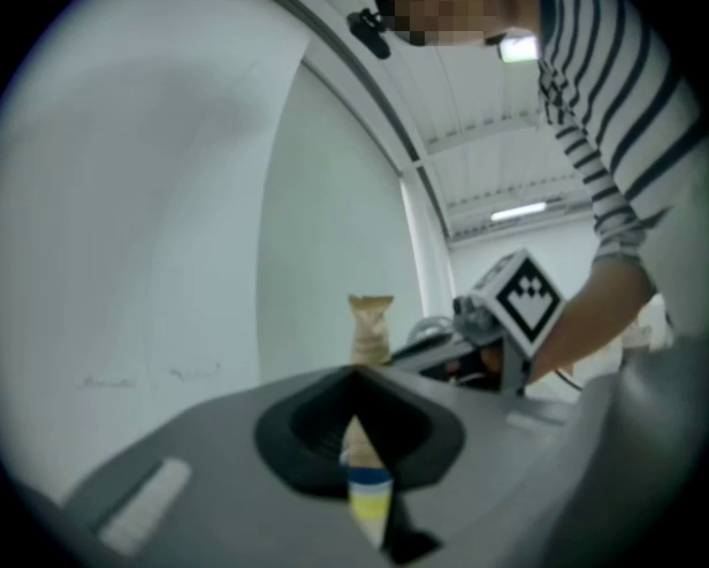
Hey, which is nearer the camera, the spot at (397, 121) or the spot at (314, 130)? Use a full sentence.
In this photo, of the spot at (397, 121) and the spot at (314, 130), the one closer to the camera is the spot at (314, 130).
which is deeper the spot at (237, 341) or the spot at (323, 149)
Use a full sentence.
Of the pair the spot at (237, 341) and the spot at (323, 149), the one farther out is the spot at (323, 149).
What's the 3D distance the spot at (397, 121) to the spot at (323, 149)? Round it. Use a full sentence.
The Euclidean distance from the spot at (397, 121) to the spot at (323, 149) measures 137 cm.
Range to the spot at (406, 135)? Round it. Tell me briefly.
The depth at the spot at (406, 135) is 146 cm.
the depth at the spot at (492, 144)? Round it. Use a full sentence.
Seen from the camera, the spot at (492, 144) lies at a depth of 145 cm.
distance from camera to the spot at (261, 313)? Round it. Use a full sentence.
The image puts the spot at (261, 313) at a depth of 30 cm.
